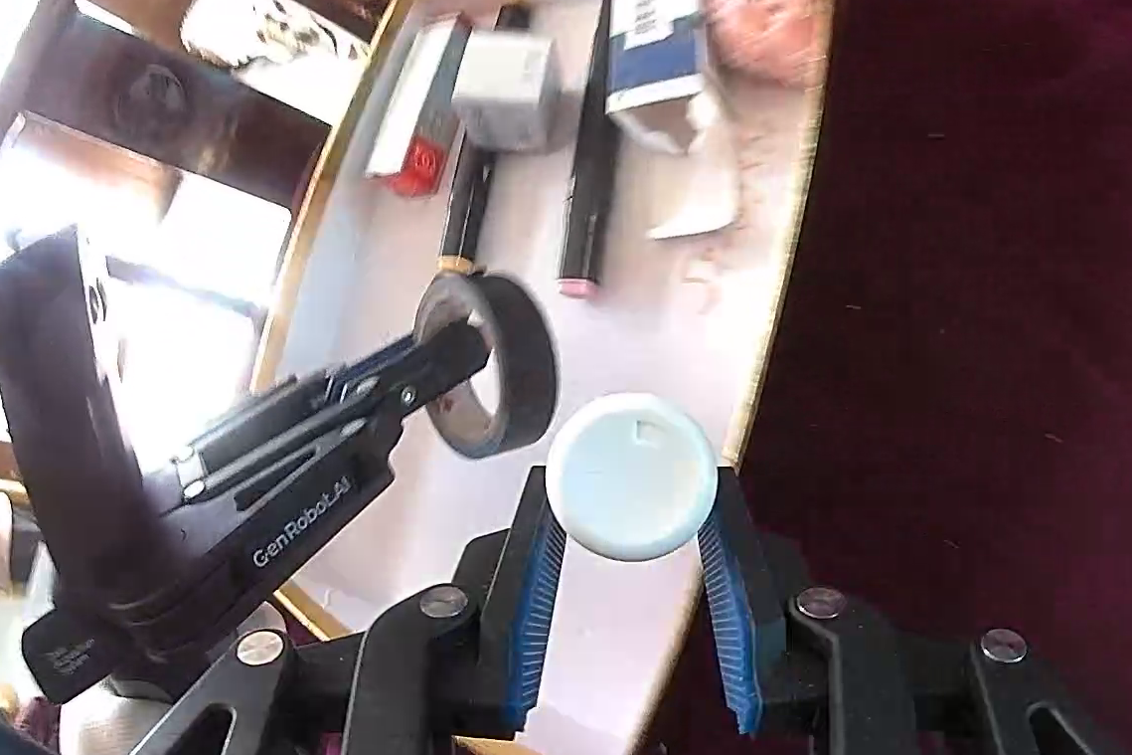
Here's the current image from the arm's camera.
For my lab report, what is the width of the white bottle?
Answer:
about 3.0 centimeters
